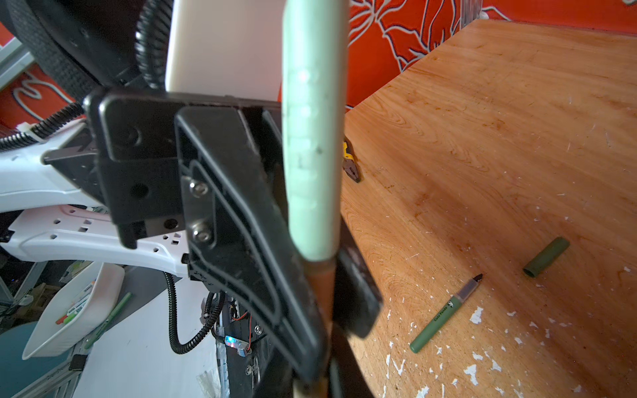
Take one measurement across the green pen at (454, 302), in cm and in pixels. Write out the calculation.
Physical span ≈ 12.3 cm
Edges: (412, 350), (480, 273)
Span in the image = sqrt((480 - 412)^2 + (350 - 273)^2) = 103 px
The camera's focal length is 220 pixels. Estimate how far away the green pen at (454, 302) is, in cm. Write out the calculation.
Depth = focal length * physical span / span in the image = 220 * 12.3 / 103 = 26.3 cm
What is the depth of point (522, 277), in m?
0.264
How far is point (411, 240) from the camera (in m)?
0.344
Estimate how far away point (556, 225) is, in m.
0.277
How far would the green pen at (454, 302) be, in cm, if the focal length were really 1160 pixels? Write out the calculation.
Depth = focal length * physical span / span in the image = 1160 * 12.3 / 103 = 138.5 cm
